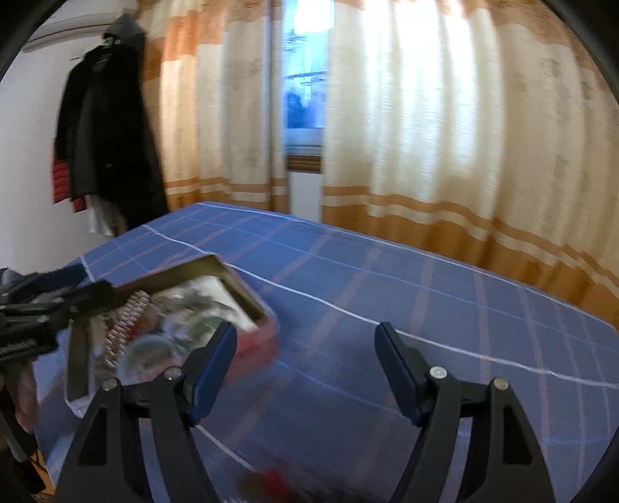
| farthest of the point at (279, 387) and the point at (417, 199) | point at (417, 199) |
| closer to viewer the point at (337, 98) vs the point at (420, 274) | point at (420, 274) |
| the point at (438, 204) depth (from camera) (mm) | 604 |
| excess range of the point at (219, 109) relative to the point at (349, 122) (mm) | 181 |
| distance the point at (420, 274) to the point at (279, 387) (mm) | 248 |
